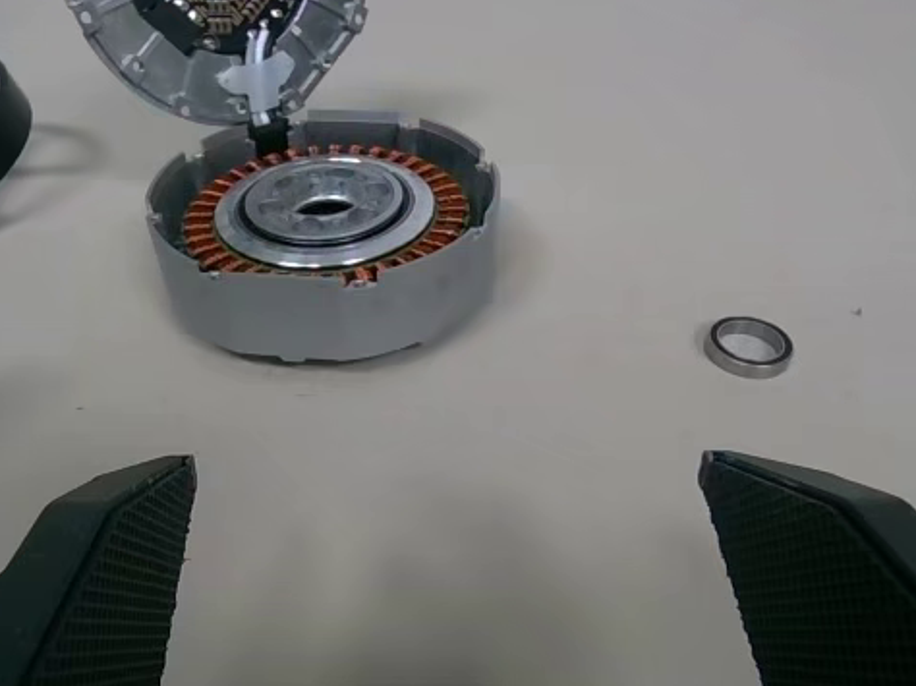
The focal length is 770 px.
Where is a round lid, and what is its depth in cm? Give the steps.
Location: (225, 28)
Edge pixels: (82, 28), (362, 28)
Span in the image = 362 − 82 = 280 px
Physical span ≈ 8.4 cm
Distance from the camera = focal length × physical span / span in the image = 770 × 8.4 / 280 = 23.1 cm
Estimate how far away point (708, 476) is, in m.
0.100
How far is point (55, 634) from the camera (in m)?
0.062
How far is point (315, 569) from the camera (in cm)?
15.1
